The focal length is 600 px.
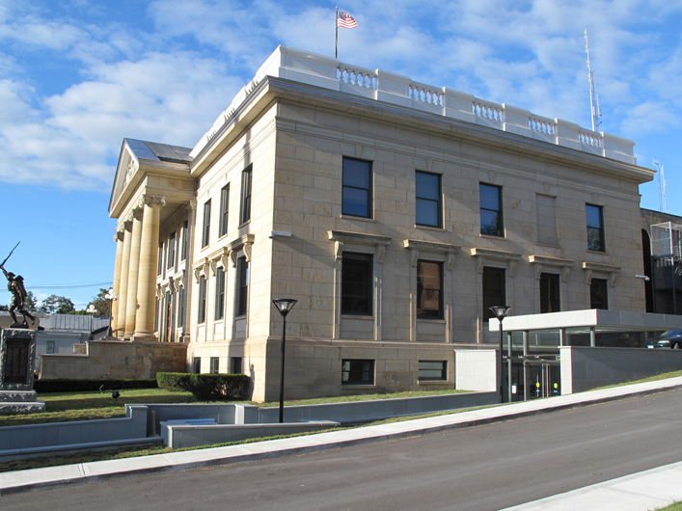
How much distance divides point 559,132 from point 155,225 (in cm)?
2305

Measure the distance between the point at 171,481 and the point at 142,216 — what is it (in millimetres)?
29808

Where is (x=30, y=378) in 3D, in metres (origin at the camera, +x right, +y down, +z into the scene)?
(-11.09, 4.39, 21.28)

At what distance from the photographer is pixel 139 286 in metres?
34.5

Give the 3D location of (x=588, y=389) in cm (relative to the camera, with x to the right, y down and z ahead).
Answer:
(844, 458, 2058)

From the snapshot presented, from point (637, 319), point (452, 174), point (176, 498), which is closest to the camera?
point (176, 498)

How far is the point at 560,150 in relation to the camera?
30.2 m

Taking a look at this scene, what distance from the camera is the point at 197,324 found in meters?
32.7

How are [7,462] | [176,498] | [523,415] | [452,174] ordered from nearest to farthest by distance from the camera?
1. [176,498]
2. [7,462]
3. [523,415]
4. [452,174]

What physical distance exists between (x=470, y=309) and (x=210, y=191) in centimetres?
1542

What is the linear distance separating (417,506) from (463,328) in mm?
18713

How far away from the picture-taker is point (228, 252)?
92.0 feet

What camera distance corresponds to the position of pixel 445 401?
828 inches

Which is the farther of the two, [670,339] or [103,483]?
[670,339]

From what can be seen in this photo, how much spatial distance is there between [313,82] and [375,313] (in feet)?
32.4

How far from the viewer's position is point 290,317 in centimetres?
2304

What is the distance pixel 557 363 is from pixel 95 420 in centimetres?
1571

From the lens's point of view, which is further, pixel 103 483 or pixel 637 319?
pixel 637 319

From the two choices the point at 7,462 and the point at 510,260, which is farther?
the point at 510,260

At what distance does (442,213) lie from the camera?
27.2 metres

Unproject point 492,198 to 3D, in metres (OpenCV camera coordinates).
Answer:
(7.24, -2.75, 28.83)

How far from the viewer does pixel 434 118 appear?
2686 cm

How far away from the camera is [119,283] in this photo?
46.6 metres
